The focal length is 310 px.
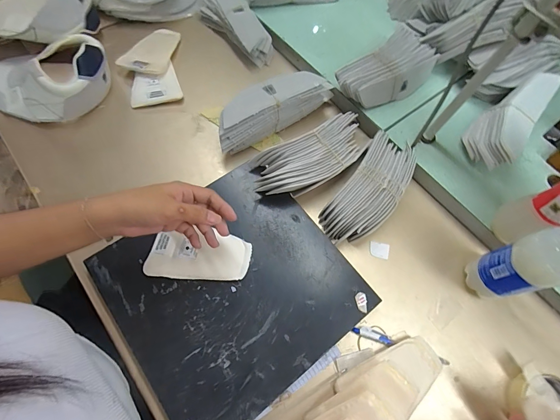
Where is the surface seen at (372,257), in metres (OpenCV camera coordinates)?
(0.146, 0.075, 0.491)

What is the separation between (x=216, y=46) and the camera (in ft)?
2.159

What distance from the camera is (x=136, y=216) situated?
338mm

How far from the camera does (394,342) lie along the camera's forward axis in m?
0.433

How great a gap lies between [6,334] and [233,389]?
9.80 inches

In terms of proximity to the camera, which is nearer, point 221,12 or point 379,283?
point 379,283

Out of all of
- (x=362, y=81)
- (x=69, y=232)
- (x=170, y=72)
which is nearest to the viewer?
(x=69, y=232)

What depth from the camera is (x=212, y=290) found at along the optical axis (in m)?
0.435

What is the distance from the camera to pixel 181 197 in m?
0.367

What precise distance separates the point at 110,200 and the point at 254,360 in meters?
0.261

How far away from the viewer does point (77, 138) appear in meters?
0.536

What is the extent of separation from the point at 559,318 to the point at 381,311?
0.276 meters

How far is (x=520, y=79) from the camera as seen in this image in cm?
55.5

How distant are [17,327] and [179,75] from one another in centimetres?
51.2

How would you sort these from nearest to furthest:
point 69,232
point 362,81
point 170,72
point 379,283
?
1. point 69,232
2. point 379,283
3. point 362,81
4. point 170,72

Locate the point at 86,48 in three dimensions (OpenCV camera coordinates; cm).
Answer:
(-32.6, -27.3, 52.7)

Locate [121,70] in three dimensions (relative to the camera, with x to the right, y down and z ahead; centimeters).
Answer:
(-30.3, -26.9, 59.7)

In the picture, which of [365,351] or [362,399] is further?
[365,351]

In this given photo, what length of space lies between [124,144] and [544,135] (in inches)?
30.18

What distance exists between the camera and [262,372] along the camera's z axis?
0.397 metres

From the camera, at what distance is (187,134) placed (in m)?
0.556

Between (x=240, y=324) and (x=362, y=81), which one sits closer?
(x=240, y=324)

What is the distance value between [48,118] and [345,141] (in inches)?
20.25
